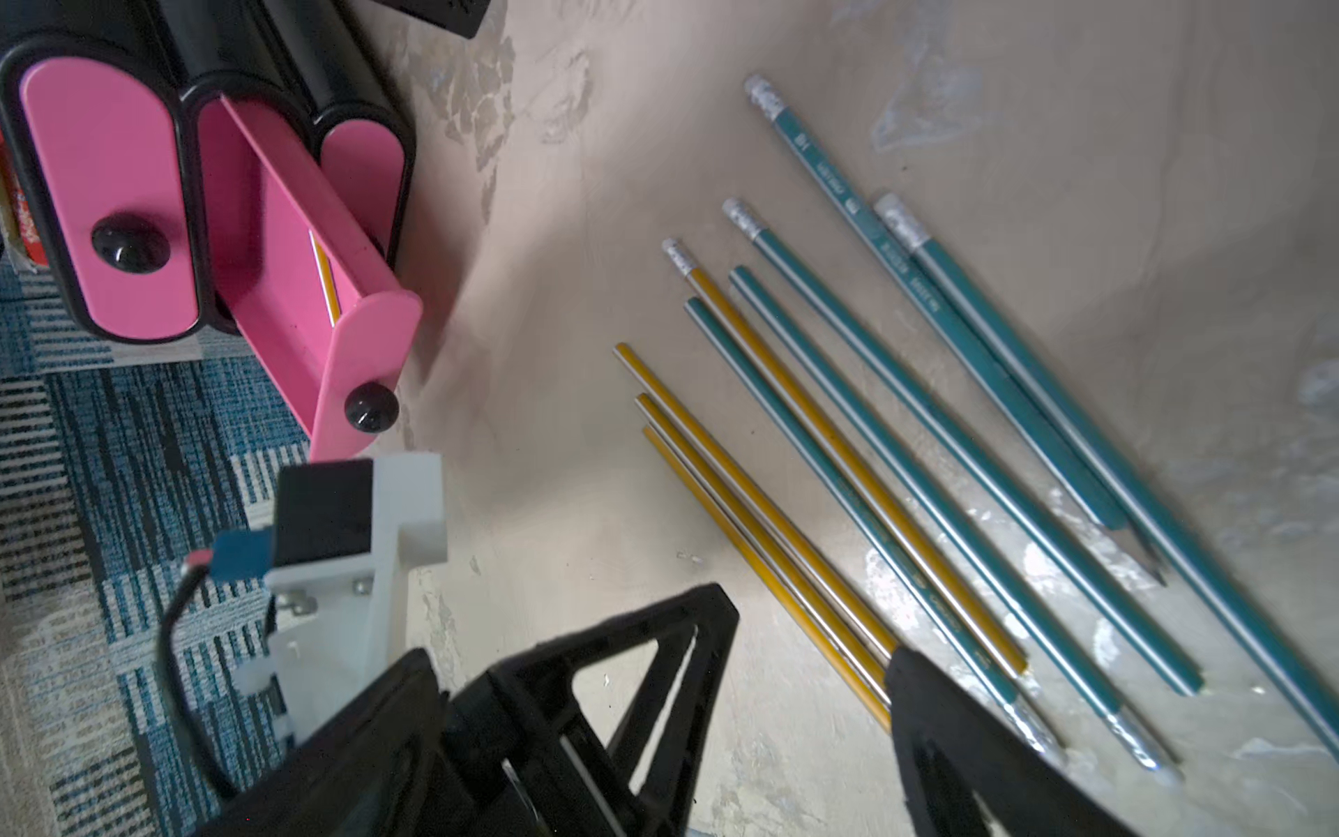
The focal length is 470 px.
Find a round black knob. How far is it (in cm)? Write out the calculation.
Pixel: (132, 245)
Endpoints: (118, 269), (143, 219)
Apparent size = √((143 − 118)² + (269 − 219)²) = 56 px
Real size ≈ 3.1 cm
Distance from the camera = focal length × real size / apparent size = 470 × 3.1 / 56 = 26.0 cm
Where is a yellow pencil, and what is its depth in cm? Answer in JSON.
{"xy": [955, 591], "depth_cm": 15.2}
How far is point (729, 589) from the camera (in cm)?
22.2
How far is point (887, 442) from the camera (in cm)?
15.9
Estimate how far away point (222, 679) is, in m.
0.60
